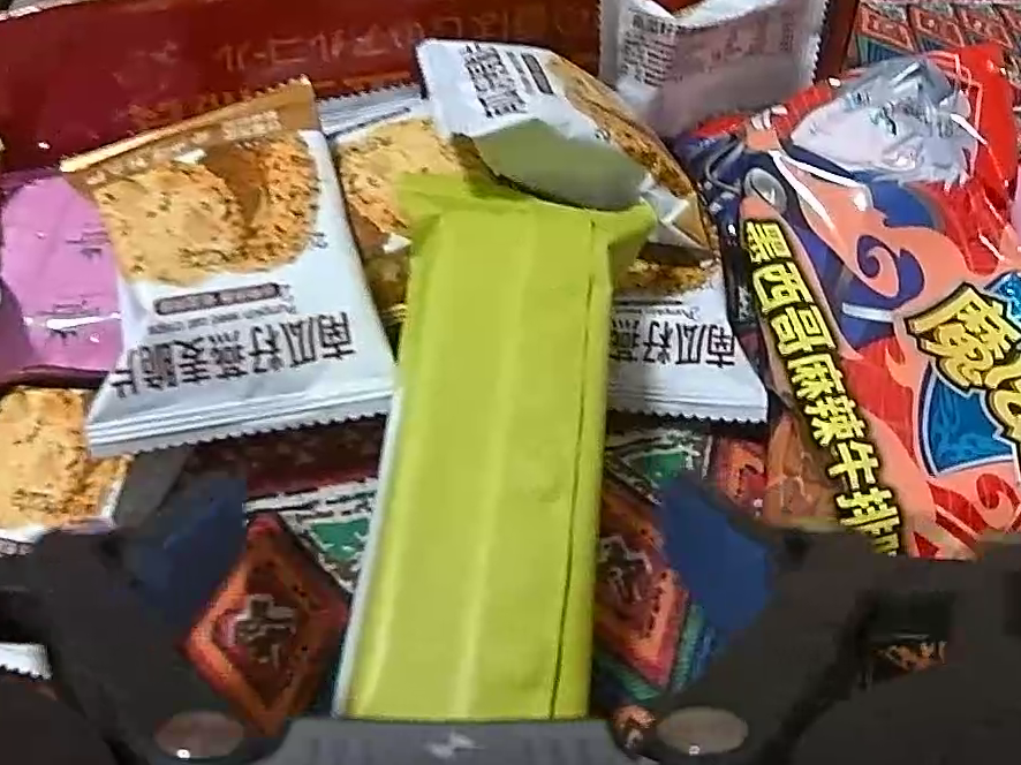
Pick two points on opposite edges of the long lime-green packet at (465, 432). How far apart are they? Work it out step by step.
Actual size ≈ 3.7 cm
Edges: (388, 423), (604, 449)
Apparent size = √((604 − 388)² + (449 − 423)²) = 218 px
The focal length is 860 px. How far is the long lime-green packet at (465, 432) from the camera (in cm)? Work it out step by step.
Distance = focal length × actual size / apparent size = 860 × 3.7 / 218 = 14.6 cm
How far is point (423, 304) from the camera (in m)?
0.159
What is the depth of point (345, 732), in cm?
6.0
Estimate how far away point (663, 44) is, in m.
0.227
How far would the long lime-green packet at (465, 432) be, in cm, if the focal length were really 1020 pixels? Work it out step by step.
Distance = focal length × actual size / apparent size = 1020 × 3.7 / 218 = 17.3 cm
